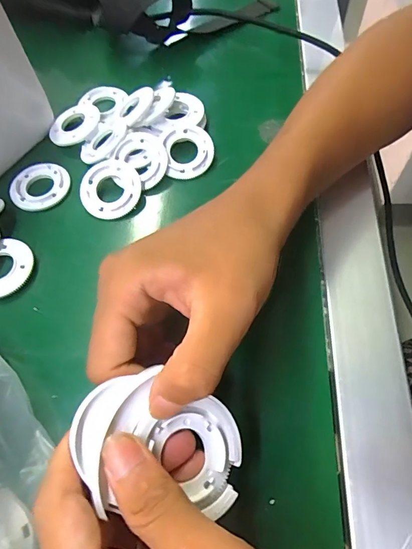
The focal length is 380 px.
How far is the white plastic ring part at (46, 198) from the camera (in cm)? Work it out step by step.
Endpoints: (9, 187), (70, 186)
Real size ≈ 4.4 cm
Size in the image = √((70 - 9)² + (187 - 186)²) = 61 px
Distance = focal length · real size / size in the image = 380 · 4.4 / 61 = 27.4 cm
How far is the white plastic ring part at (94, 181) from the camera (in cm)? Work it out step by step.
Endpoints: (79, 189), (141, 189)
Real size ≈ 4.4 cm
Size in the image = 141 - 79 = 62 px
Distance = focal length · real size / size in the image = 380 · 4.4 / 62 = 27.0 cm
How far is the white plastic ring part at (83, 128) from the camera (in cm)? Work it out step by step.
Endpoints: (49, 136), (100, 114)
Real size ≈ 4.4 cm
Size in the image = √((100 - 49)² + (136 - 114)²) = 56 px
Distance = focal length · real size / size in the image = 380 · 4.4 / 56 = 29.9 cm
